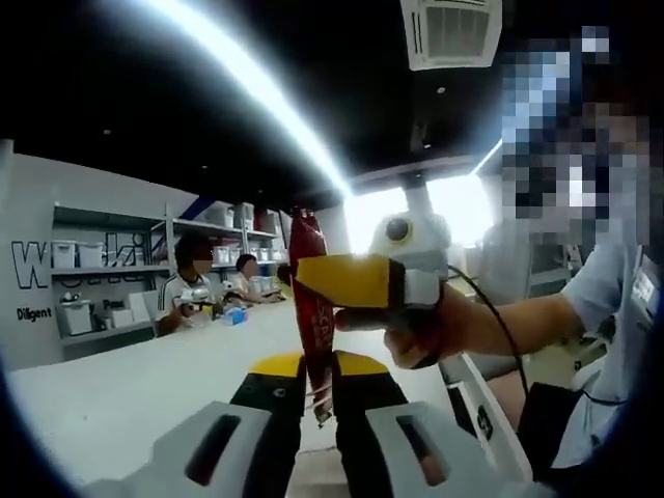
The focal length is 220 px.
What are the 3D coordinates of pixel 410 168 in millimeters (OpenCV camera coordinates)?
(1698, -1682, 3996)

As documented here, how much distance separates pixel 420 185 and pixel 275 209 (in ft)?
11.385

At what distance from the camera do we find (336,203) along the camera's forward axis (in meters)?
5.378

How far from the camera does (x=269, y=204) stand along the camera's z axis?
4.515 m

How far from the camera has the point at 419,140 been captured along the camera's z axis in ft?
9.921

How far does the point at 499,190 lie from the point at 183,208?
261.45 inches

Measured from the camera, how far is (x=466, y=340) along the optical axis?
0.176 metres

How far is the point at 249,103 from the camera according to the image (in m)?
1.713

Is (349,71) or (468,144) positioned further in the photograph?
(468,144)

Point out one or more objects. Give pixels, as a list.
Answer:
- pale short-sleeved shirt (611,301)

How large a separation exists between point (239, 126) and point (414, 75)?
1968 mm

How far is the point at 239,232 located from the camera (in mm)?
3293

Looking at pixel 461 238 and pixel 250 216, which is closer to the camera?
pixel 250 216

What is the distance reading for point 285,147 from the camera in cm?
271.8

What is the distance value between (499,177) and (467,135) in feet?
7.448

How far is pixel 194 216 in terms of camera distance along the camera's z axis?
3032mm

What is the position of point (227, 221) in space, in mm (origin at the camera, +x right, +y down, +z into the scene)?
(-1544, -468, 3159)

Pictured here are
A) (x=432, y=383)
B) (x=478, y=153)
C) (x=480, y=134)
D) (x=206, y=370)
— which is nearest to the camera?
(x=432, y=383)
